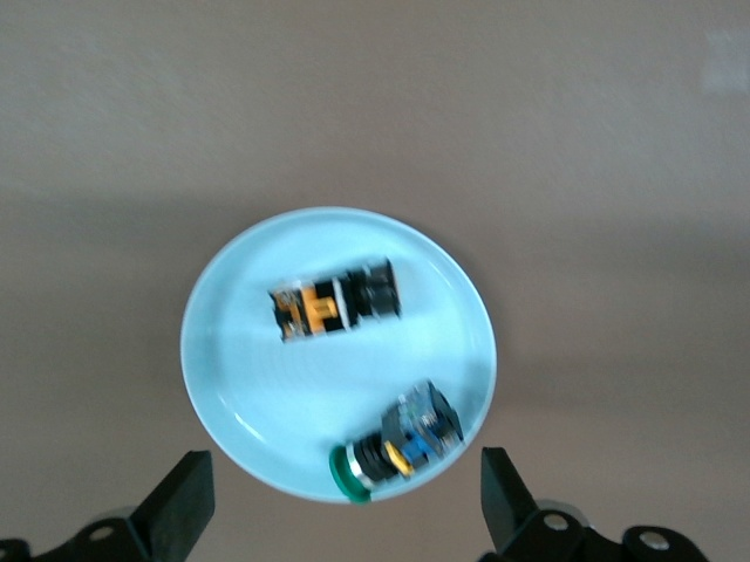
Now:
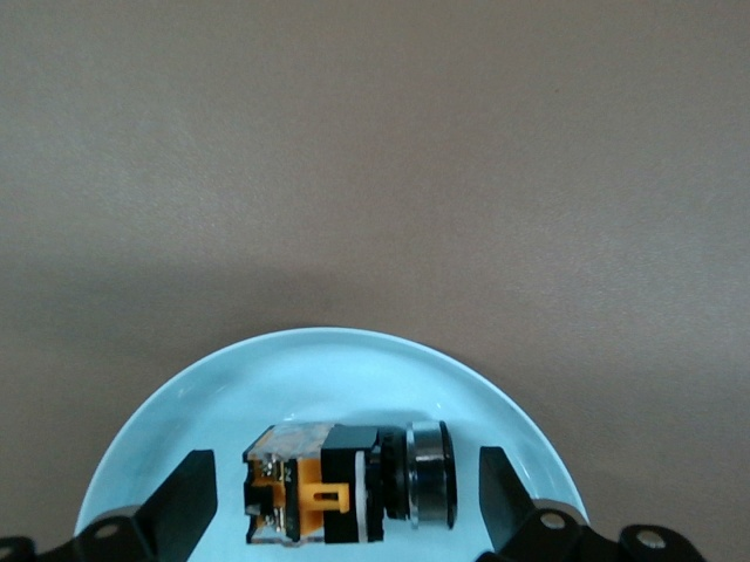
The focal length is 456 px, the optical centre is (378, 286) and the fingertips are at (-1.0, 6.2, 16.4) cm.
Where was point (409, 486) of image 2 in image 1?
[369, 297]
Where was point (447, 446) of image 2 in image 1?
[389, 271]
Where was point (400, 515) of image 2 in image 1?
[367, 313]
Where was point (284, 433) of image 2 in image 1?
[291, 279]
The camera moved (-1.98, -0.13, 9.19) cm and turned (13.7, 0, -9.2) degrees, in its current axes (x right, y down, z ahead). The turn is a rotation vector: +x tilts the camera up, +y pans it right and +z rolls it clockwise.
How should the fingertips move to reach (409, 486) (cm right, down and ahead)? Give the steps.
Same point in image 1: (369, 297)
Lens distortion: small
With the camera's turn undone = (369, 297) rotated by (-13.7, 0, 9.2) degrees = (358, 407)
Parallax in y = 407 - 486 = -79 px
Pixels from centre = 407 - 286 = 121 px
Depth = (focal length · move down - pixels from centre · move ahead) / parallax = (456 · (-0.13) - 121 · 9.19) / (-79) = (-59.28 - 1111.99) / (-79) = -1171.27 / (-79) = 14.8 cm
Right of the camera = (x - centre x) · depth / focal length = (409 - 378) · 14.8 / 456 = 1.0 cm
Down from the camera = (y - centre y) · depth / focal length = (486 - 286) · 14.8 / 456 = 6.5 cm
From the fingertips = (right, down, depth) - fingertips = (1.0, 6.5, 14.8) - (-1.0, 6.2, 16.4) = (2.0, 0.3, -1.6) cm
Between the fingers? maybe
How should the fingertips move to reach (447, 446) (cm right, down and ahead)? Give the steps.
Same point in image 1: (389, 271)
Lens distortion: small
With the camera's turn undone = (389, 271) rotated by (-13.7, 0, 9.2) degrees = (383, 383)
Parallax in x = 383 - 447 = -64 px
Pixels from centre = 383 - 378 = 5 px
Depth = (focal length · move right - pixels from centre · move ahead) / parallax = (456 · (-1.98) - 5 · 9.19) / (-64) = (-902.88 - 45.95) / (-64) = -948.83 / (-64) = 14.8 cm
Right of the camera = (x - centre x) · depth / focal length = (447 - 378) · 14.8 / 456 = 2.2 cm
Down from the camera = (y - centre y) · depth / focal length = (446 - 286) · 14.8 / 456 = 5.2 cm
From the fingertips = (right, down, depth) - fingertips = (2.2, 5.2, 14.8) - (-1.0, 6.2, 16.4) = (3.2, -1.0, -1.6) cm
Between the fingers? maybe
